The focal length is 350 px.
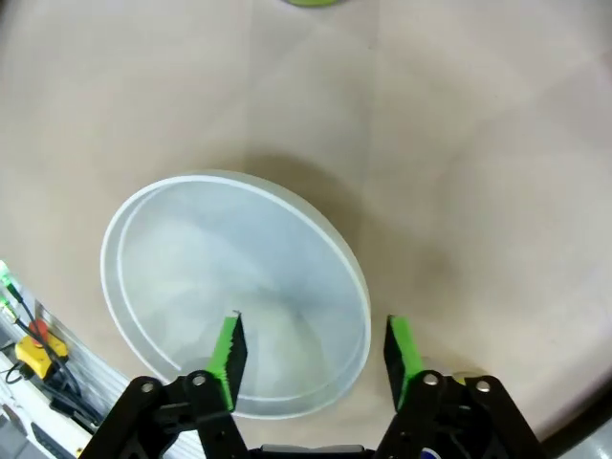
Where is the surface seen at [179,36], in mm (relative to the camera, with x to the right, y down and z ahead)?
(-59, -90, 131)

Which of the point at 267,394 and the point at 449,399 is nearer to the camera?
the point at 449,399

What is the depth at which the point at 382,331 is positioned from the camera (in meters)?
0.171

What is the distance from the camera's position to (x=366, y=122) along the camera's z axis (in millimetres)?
133

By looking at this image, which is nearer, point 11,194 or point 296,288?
point 296,288

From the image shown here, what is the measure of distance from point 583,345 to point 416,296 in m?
0.114

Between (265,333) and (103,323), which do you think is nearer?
(265,333)

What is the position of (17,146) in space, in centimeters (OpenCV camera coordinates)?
(-20.4, -6.3, 17.4)

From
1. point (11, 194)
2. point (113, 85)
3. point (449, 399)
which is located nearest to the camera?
point (449, 399)

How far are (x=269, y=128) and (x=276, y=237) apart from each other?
4.7 cm

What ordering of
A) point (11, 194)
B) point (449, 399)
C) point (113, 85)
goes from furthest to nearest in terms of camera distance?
point (11, 194)
point (113, 85)
point (449, 399)

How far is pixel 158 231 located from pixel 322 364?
9.5cm

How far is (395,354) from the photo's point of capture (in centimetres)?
12.3

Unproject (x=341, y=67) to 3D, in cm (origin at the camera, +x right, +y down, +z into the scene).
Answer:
(1.2, -6.7, 12.6)

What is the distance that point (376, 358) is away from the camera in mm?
179

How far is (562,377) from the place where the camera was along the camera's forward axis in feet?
0.530

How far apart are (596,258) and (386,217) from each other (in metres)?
0.112

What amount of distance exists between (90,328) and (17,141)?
15.1 centimetres

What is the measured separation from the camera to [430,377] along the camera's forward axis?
0.097m

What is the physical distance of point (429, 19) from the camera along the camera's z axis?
0.364 ft

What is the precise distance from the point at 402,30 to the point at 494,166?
0.067 meters

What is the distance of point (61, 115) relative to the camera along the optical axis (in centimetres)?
15.7

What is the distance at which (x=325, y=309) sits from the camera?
0.148 m
